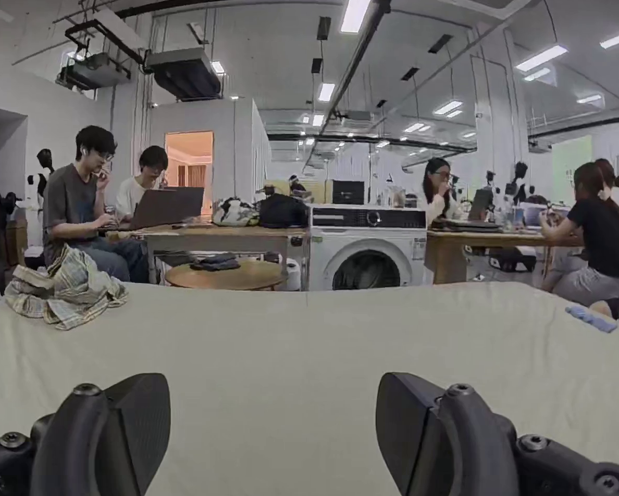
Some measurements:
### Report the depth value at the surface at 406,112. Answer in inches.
about 317.2in

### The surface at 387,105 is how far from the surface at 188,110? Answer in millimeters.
about 5688mm

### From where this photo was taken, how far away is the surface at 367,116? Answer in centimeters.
about 800.8cm

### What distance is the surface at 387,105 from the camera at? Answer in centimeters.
about 807.8cm

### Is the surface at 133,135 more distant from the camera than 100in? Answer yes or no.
yes

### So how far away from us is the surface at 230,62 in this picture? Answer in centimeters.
about 665.9cm

